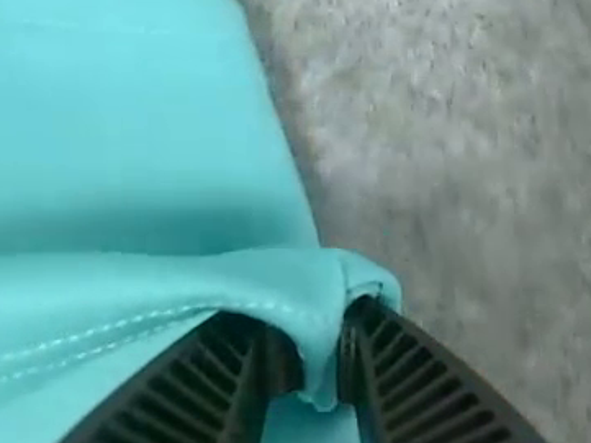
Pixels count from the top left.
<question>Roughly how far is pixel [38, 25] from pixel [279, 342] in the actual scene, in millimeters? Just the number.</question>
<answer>83</answer>
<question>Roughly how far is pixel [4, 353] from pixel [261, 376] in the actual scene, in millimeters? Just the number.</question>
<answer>48</answer>
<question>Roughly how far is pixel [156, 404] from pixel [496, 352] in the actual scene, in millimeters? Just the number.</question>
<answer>108</answer>
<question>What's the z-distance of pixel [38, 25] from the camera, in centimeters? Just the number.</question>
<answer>15.3</answer>
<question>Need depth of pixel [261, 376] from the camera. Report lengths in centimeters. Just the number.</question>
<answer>11.7</answer>
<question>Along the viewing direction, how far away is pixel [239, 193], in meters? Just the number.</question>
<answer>0.157</answer>
